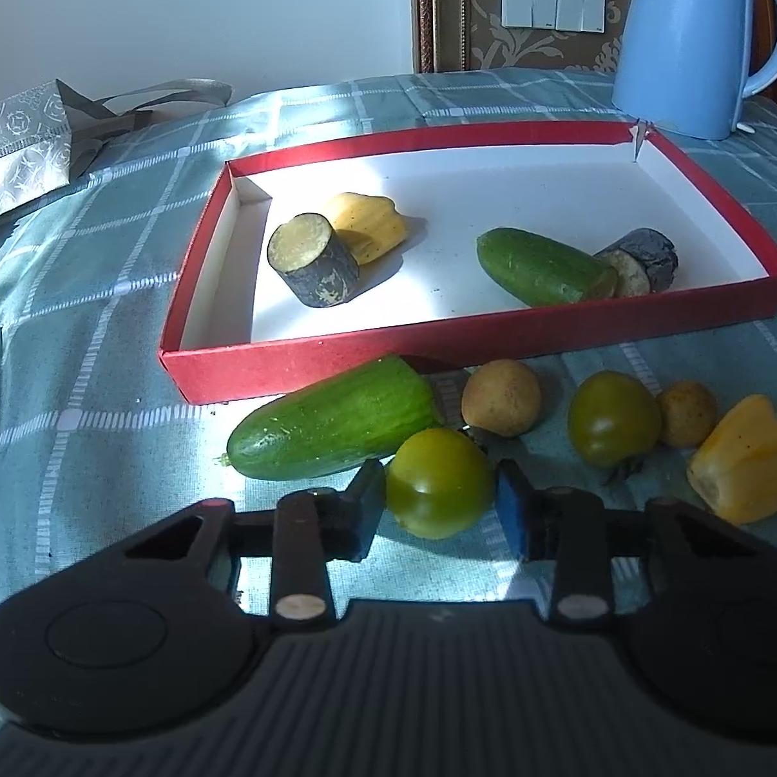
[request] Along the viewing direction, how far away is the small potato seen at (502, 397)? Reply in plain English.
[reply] Along the camera's viewing axis, the small potato seen at (502, 397) is 16.9 centimeters out.
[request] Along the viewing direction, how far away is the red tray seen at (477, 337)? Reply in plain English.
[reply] Along the camera's viewing axis, the red tray seen at (477, 337) is 19.0 centimeters out.
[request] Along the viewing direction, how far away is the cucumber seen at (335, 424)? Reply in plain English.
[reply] Along the camera's viewing axis, the cucumber seen at (335, 424) is 15.5 centimeters out.
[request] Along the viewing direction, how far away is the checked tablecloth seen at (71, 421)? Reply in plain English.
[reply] Along the camera's viewing axis, the checked tablecloth seen at (71, 421) is 17.5 centimeters out.
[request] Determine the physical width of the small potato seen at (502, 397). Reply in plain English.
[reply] The width across the small potato seen at (502, 397) works out to 3.0 centimeters.
